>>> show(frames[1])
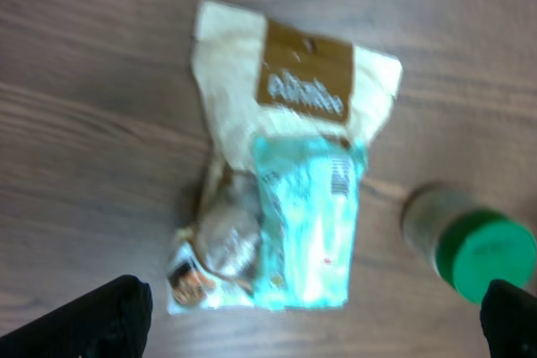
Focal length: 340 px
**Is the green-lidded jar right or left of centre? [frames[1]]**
right

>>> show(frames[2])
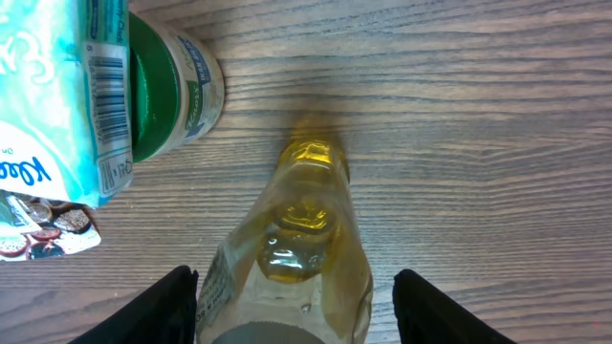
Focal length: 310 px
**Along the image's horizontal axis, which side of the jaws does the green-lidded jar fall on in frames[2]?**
left

